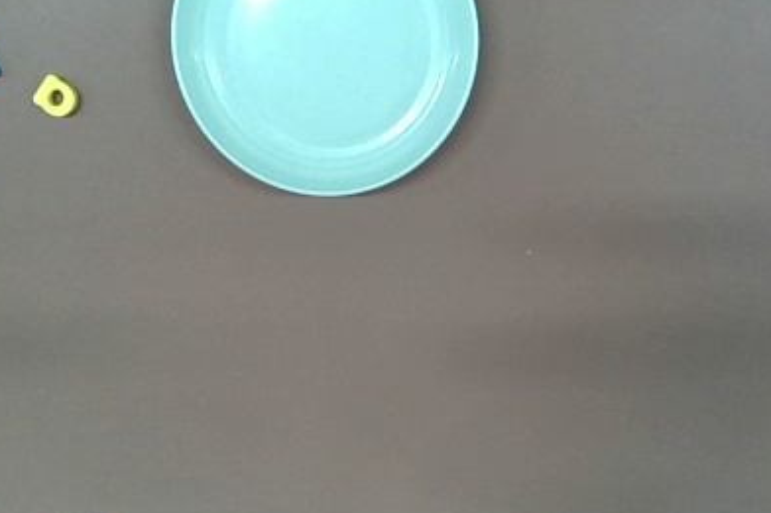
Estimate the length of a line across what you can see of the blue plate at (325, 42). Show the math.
Physical size ≈ 19.8 cm
Edges: (172, 37), (476, 37)
Size in pixels = 476 - 172 = 304 px
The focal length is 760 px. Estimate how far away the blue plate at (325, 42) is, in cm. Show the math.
Distance from the camera = focal length × physical size / size in pixels = 760 × 19.8 / 304 = 49.5 cm
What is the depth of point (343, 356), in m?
0.58
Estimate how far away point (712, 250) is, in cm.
55.9
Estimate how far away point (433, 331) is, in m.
0.58
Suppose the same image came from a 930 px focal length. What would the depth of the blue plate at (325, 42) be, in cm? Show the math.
Distance from the camera = focal length × physical size / size in pixels = 930 × 19.8 / 304 = 60.6 cm
